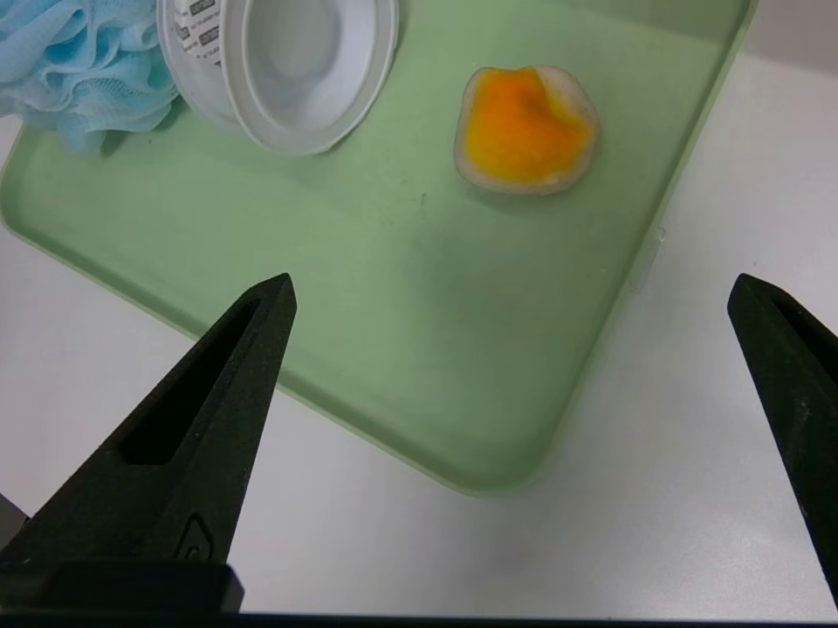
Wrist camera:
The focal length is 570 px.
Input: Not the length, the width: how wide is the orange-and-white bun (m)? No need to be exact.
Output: Approximately 0.06 metres
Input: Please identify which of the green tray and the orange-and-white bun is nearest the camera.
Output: The orange-and-white bun
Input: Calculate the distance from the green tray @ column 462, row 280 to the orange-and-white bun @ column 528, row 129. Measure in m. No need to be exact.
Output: Approximately 0.08 metres
